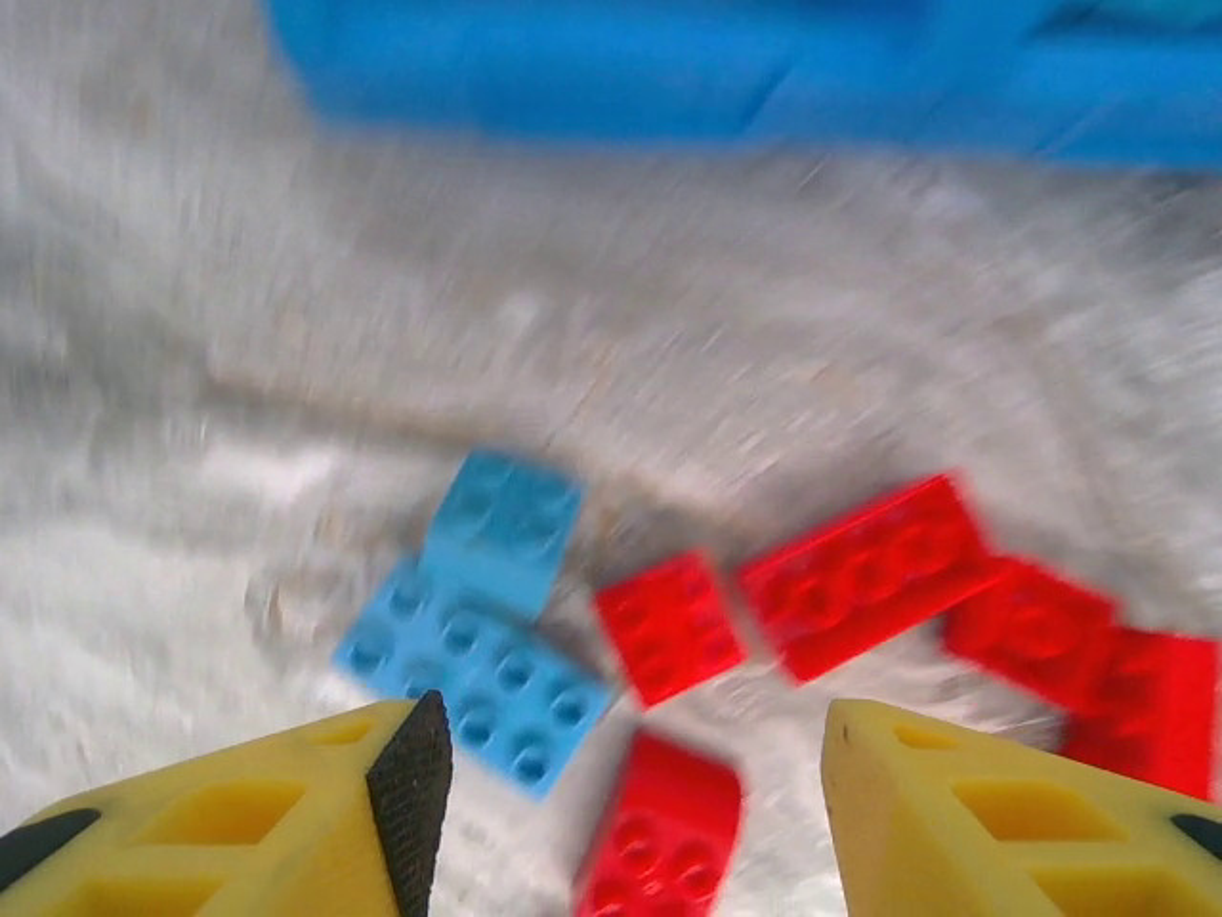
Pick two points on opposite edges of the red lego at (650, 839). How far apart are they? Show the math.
Real span ≈ 3.4 cm
Edges: (602, 820), (726, 870)
Span in pixels = √((726 - 602)² + (870 - 820)²) = 134 px
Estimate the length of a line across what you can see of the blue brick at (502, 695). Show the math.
Real span ≈ 6.2 cm
Edges: (369, 604), (576, 746)
Span in pixels = √((576 - 369)² + (746 - 604)²) = 251 px
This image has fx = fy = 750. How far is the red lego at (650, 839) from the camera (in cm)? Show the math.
Depth = focal length × real span / span in pixels = 750 × 3.4 / 134 = 19.0 cm
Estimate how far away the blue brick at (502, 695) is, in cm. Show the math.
Depth = focal length × real span / span in pixels = 750 × 6.2 / 251 = 18.5 cm
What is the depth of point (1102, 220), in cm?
23.3
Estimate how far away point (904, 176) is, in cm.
22.8
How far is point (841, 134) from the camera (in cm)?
19.5
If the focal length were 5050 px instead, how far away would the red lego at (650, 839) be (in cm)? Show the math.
Depth = focal length × real span / span in pixels = 5050 × 3.4 / 134 = 128.1 cm
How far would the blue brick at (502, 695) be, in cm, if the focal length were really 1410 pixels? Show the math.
Depth = focal length × real span / span in pixels = 1410 × 6.2 / 251 = 34.8 cm
